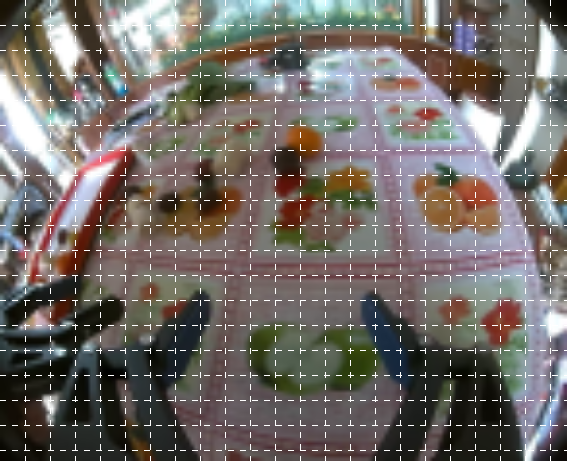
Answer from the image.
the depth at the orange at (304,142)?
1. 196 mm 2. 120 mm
1. 196 mm
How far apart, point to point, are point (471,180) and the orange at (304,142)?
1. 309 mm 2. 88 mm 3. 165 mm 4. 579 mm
3. 165 mm
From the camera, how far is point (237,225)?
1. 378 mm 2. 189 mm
2. 189 mm
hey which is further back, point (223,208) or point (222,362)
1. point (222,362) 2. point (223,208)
2. point (223,208)
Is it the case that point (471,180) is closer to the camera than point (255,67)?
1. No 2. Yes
2. Yes
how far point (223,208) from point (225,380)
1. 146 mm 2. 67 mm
1. 146 mm
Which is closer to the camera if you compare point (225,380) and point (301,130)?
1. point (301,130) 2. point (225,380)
2. point (225,380)
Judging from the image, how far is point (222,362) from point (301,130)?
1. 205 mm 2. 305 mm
1. 205 mm
